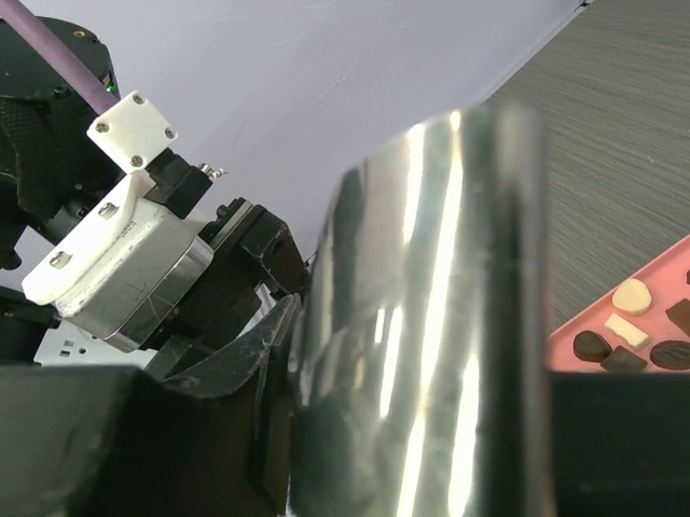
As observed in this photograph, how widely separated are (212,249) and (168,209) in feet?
0.138

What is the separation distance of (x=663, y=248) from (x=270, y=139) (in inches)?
20.67

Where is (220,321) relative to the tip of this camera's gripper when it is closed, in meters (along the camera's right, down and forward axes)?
(-0.057, 0.012, 0.050)

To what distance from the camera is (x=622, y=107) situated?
0.530m

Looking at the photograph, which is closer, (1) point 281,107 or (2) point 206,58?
(2) point 206,58

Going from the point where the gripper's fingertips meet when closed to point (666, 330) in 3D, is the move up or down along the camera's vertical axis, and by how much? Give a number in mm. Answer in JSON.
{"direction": "down", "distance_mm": 48}

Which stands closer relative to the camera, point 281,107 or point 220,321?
point 220,321

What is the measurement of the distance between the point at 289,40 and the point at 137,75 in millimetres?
206

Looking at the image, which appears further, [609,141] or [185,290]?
[609,141]

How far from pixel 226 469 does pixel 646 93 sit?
648mm

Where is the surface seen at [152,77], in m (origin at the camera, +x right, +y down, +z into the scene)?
(-0.252, -0.235, 0.544)

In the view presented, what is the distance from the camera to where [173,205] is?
0.137 metres

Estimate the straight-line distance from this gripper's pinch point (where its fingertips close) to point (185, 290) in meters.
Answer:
0.062

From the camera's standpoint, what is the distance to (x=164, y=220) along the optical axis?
134 millimetres

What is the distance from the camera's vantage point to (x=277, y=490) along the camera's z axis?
0.300ft

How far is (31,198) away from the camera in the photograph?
0.617ft

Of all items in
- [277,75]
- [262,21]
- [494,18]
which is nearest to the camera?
[262,21]

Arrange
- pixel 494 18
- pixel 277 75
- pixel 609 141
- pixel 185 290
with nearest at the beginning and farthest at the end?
pixel 185 290
pixel 609 141
pixel 277 75
pixel 494 18

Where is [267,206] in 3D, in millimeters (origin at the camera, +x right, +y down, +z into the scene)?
(-134, -88, 719)

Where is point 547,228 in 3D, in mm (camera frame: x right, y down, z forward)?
(242, -35, 508)

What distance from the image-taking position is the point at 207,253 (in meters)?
0.168

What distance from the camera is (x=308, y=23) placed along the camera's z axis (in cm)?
57.8

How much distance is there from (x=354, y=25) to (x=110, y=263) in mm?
588

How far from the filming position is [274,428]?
0.281 ft

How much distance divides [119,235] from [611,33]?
2.372 ft

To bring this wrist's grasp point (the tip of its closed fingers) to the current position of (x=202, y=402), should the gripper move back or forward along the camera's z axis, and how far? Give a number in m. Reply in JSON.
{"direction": "back", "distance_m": 0.105}

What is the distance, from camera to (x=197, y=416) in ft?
0.153
